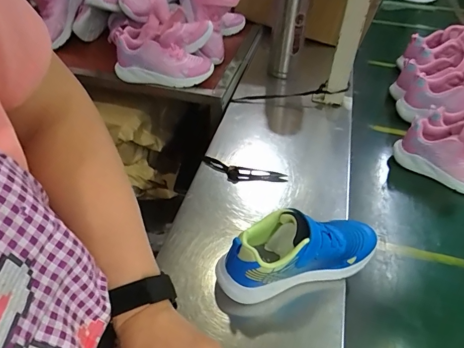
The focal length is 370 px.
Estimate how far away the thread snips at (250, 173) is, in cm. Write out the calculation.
Edges: (203, 161), (287, 181)
Physical size across the line of sight ≈ 15.5 cm
Apparent size = √((287 - 203)² + (181 - 161)²) = 86 px
Depth = focal length · physical size / apparent size = 370 · 15.5 / 86 = 66.7 cm
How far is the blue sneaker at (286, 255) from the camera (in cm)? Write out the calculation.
Edges: (216, 275), (374, 230)
Physical size across the line of sight ≈ 21.9 cm
Apparent size = √((374 - 216)² + (275 - 230)²) = 164 px
Depth = focal length · physical size / apparent size = 370 · 21.9 / 164 = 49.4 cm
